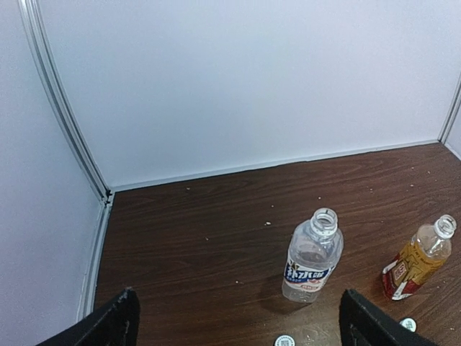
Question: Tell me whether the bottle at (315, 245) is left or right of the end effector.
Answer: Right.

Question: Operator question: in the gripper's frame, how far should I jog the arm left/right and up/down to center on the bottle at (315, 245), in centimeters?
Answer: 8.6 cm right, 8.5 cm down.

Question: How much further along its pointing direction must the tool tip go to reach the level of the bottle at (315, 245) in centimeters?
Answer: 14.1 cm.

